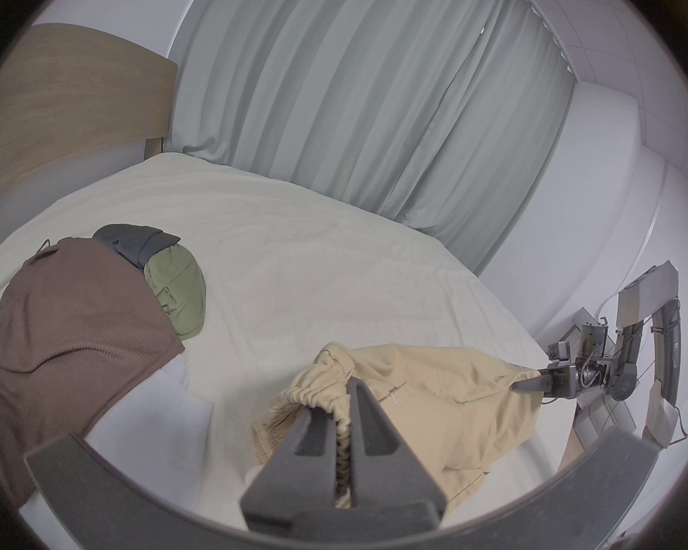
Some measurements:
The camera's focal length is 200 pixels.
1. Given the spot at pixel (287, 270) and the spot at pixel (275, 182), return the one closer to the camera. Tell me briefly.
Closer: the spot at pixel (287, 270)
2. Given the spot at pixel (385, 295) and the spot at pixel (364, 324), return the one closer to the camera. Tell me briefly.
Closer: the spot at pixel (364, 324)
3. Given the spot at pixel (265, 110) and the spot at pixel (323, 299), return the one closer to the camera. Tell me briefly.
Closer: the spot at pixel (323, 299)
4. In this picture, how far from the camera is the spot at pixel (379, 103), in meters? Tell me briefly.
The depth is 0.868m.
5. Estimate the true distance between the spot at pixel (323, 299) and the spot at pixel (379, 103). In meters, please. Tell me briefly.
1.136m or so.
